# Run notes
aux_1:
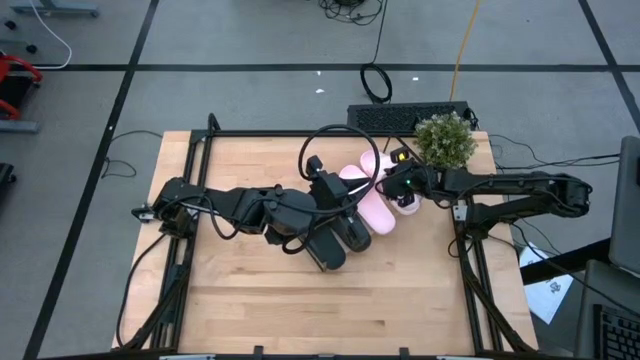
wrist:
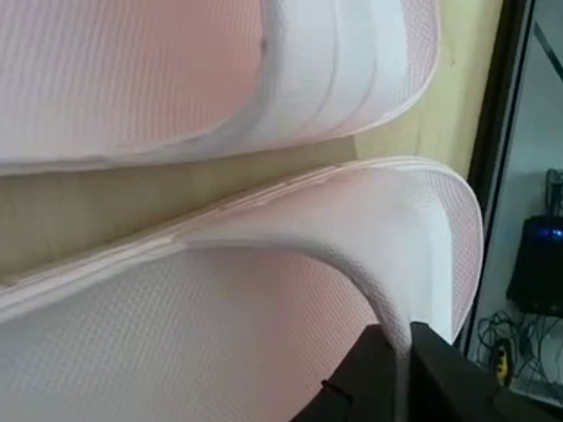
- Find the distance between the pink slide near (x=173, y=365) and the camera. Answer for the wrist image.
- 0.137 meters
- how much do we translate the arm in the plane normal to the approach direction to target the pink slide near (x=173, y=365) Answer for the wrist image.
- left: 0.061 meters / down: 0.020 meters
